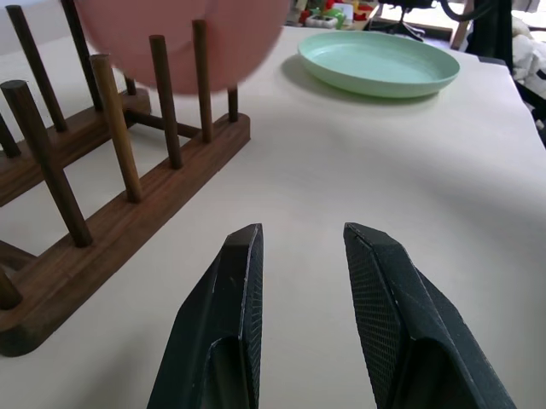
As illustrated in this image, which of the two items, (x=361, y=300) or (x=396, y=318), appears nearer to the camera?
(x=396, y=318)

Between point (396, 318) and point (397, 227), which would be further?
point (397, 227)

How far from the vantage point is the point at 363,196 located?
230 mm

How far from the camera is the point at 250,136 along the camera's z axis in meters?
0.29

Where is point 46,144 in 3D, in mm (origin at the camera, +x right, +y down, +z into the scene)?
(-90, -24, 132)

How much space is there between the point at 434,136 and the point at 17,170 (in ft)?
1.07

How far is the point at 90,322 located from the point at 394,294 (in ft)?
0.46

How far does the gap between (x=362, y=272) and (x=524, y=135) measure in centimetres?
33.6

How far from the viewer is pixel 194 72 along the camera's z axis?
0.23 metres

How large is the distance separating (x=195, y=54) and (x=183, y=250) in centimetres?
11.9

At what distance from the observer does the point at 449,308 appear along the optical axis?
0.06 meters

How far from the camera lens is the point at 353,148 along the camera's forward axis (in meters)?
0.28

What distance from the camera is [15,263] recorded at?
0.17 m

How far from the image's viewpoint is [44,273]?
5.85 inches

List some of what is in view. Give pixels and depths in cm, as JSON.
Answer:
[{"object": "green plate", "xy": [379, 61], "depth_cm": 45.1}]

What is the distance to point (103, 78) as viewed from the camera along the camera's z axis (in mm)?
144

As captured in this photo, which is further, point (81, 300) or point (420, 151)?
point (420, 151)

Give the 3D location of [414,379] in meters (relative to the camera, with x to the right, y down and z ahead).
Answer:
(0.026, 0.032, 0.061)
